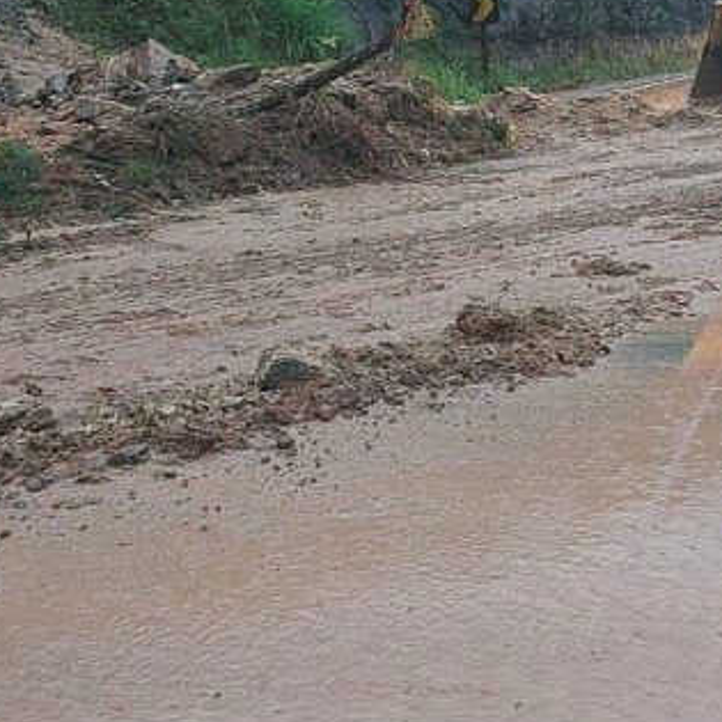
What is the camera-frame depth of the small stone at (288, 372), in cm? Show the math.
Edge pixels: (254, 380), (322, 369)
Real size across the line of sight ~ 29.1 cm
Size in the image = sqrt((322 - 254)**2 + (380 - 369)**2) = 69 px
Focal length ~ 1570 px
Depth = focal length * real size / size in the image = 1570 * 29.1 / 69 = 662.1 cm
